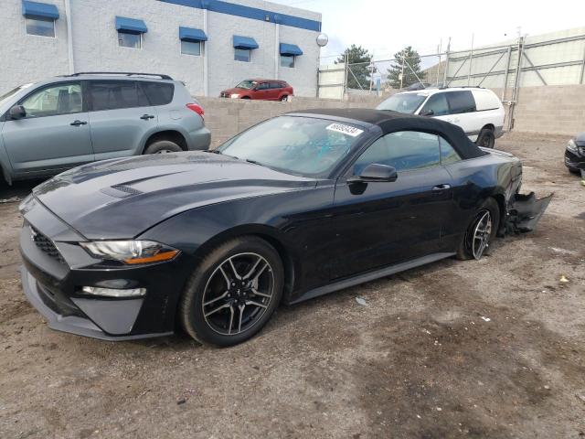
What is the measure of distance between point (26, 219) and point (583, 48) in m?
22.4

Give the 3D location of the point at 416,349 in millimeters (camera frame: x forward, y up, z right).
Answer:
(3078, -852, 810)

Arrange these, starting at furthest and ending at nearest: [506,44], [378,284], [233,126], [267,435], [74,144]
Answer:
[506,44] → [233,126] → [74,144] → [378,284] → [267,435]

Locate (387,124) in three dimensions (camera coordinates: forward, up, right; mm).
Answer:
(3881, 780, 780)

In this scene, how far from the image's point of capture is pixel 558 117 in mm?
19250

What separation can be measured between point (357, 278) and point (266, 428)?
1619mm

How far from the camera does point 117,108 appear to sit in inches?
285

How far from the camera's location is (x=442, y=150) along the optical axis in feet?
14.4

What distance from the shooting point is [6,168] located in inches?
254

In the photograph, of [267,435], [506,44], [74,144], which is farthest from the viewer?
[506,44]

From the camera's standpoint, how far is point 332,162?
3.54 meters

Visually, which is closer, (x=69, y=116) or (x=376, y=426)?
(x=376, y=426)

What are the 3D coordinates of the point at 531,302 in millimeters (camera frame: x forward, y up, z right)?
(3961, -696, 2011)

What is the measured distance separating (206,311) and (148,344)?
1.53ft

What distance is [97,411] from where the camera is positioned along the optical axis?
7.66 feet

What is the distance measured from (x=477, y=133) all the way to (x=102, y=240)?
11.1 meters

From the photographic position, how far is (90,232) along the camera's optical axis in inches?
101

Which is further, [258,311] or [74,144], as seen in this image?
[74,144]

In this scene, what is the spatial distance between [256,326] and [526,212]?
4.19 m

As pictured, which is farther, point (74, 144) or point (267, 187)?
point (74, 144)

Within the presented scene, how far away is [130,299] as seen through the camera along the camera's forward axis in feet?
8.37

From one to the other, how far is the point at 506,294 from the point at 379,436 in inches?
93.1

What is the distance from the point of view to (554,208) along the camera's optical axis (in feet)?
24.0
